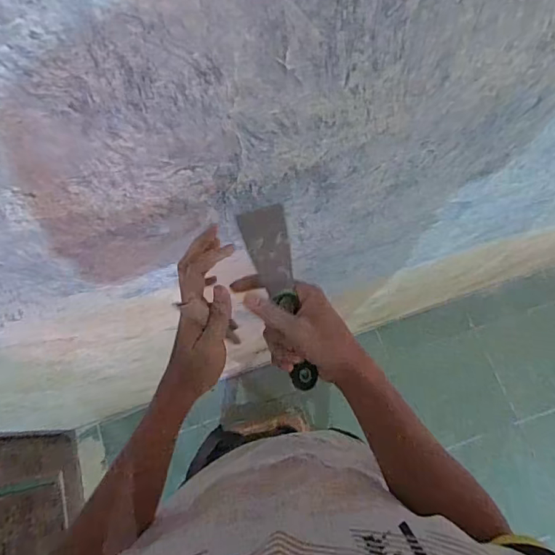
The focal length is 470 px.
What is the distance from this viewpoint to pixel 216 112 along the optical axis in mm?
390

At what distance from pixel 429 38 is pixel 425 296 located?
163.1 cm

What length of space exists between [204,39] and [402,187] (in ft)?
1.403

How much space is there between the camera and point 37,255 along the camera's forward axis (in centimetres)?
50.8

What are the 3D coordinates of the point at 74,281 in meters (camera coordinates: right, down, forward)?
(-0.263, 0.005, 0.605)

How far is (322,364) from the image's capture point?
47.3 cm

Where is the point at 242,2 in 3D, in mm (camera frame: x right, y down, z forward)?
(-22, -176, 297)

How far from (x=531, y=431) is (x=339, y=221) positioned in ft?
5.438

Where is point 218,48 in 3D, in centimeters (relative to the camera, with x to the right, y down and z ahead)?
(-4.1, -16.1, 32.7)

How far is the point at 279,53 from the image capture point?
1.151 ft

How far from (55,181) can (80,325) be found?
1.406ft

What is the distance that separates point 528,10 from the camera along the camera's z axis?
1.293ft

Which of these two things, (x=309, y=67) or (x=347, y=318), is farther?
(x=347, y=318)

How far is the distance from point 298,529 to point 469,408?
6.076ft

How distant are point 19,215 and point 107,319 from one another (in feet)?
1.329

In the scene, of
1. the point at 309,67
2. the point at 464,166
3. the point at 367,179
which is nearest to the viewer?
the point at 309,67

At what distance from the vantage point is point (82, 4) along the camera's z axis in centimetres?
26.5

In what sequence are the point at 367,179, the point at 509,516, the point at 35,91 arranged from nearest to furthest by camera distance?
the point at 35,91
the point at 367,179
the point at 509,516

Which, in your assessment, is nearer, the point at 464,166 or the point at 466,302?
the point at 464,166

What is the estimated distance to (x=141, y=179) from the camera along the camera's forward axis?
44.5 centimetres

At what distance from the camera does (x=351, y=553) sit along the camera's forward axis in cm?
28.9

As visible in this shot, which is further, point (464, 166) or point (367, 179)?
point (464, 166)

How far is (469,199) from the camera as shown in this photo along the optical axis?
2.713ft
